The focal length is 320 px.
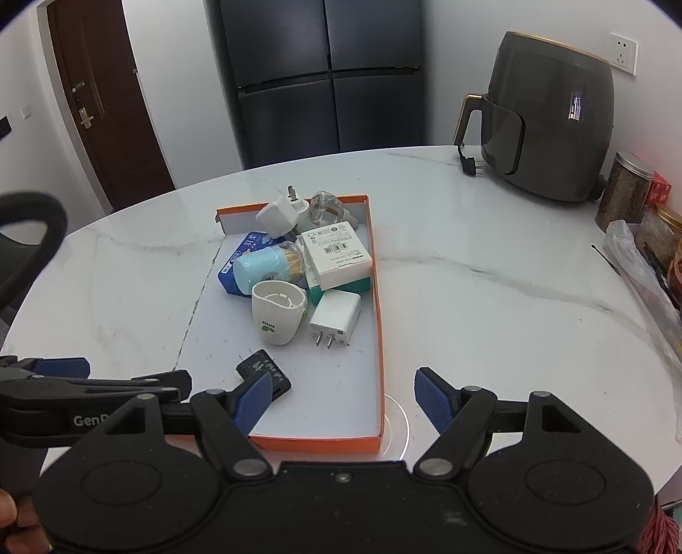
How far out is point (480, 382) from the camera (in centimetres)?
28.3

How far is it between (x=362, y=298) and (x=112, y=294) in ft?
1.313

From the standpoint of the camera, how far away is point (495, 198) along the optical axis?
49.4 cm

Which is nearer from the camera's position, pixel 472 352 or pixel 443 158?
pixel 472 352

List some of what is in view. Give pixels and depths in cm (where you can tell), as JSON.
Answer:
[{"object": "black fridge", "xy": [320, 81], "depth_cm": 110.3}, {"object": "blue cylinder", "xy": [260, 268], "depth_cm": 31.4}, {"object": "white cube charger", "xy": [277, 217], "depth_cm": 36.9}, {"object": "white carton", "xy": [337, 251], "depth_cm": 33.4}, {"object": "orange-rimmed box lid", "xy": [377, 324], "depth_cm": 29.1}, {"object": "black charger", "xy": [264, 371]}]

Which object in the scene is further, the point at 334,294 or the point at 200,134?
the point at 200,134

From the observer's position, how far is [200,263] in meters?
0.439

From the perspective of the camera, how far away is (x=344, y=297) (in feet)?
1.090

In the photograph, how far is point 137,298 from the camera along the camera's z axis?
0.404 meters

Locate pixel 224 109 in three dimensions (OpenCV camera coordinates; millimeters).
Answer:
(-498, -800, 1098)

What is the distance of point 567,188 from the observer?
43.7cm

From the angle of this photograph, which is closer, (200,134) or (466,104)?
(466,104)

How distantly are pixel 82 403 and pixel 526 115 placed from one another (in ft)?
1.981

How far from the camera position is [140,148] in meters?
1.824

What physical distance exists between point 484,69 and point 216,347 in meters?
1.114

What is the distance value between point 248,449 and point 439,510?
1.64 inches

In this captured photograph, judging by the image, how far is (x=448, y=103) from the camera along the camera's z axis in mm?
1091

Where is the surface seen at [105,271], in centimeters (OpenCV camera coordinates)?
(-43.2, -5.3, 46.2)
